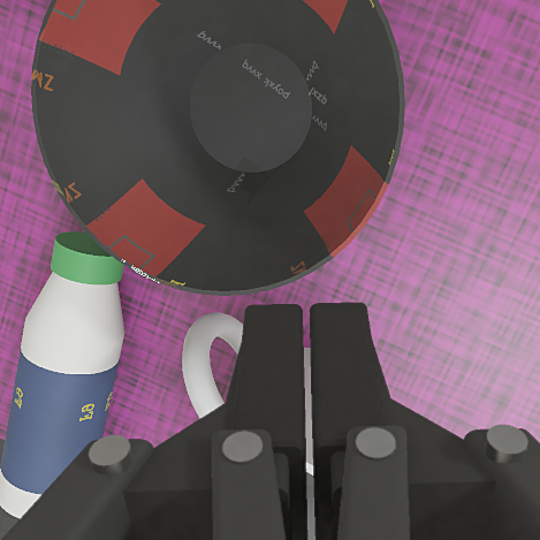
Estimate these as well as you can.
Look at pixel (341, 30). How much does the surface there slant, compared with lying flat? 55°
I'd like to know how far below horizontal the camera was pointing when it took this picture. 71°
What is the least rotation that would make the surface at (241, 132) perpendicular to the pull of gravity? 0°
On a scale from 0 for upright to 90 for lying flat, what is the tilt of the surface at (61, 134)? 26°
